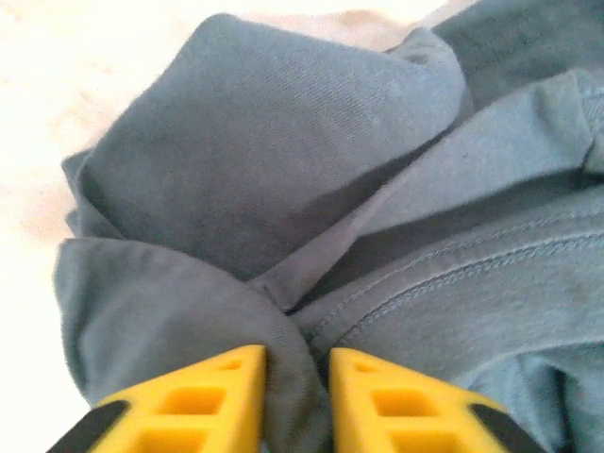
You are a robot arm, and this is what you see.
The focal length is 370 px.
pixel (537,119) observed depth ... 9.7 centimetres
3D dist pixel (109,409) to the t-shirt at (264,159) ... 7.3 centimetres
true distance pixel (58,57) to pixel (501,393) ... 18.2 centimetres
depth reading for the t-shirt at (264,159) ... 11.0 centimetres
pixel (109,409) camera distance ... 6.2 centimetres
